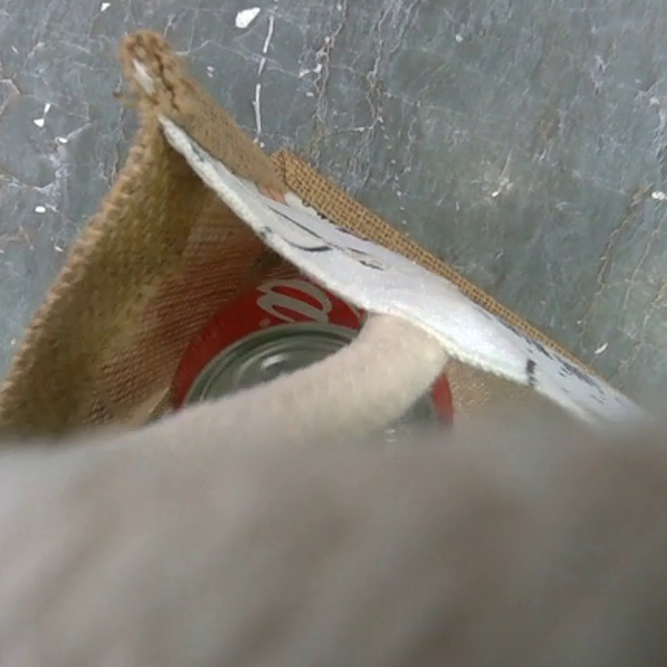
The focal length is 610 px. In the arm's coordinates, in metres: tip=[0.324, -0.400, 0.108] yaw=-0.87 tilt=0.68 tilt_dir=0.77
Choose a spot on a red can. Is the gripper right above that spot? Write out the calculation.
Red can: at (281, 343)
Where the gripper would land: (349, 353)
Error right in the image ≈ -0.009 m
Error up in the image ≈ 0.027 m
Image right, in the arm's axes = (cos(yaw), sin(yaw)) = (cos(-0.87), sin(-0.87)) = (0.645, -0.764)
Image up, in the arm's axes = (-sin(yaw), cos(yaw)) = (0.764, 0.645)
Move = error right × image right + error up × image up = -0.009 × (0.645, -0.764) + 0.027 × (0.764, 0.645) = (0.015, 0.024) m
Target = tip + move = (0.324, -0.400) + (0.015, 0.024) = (0.339, -0.376) m
Length of the move = √(0.015² + 0.024²) = 0.028 m
Lined up (within 0.02 m)? 0.028 ≥ 0.02, so no
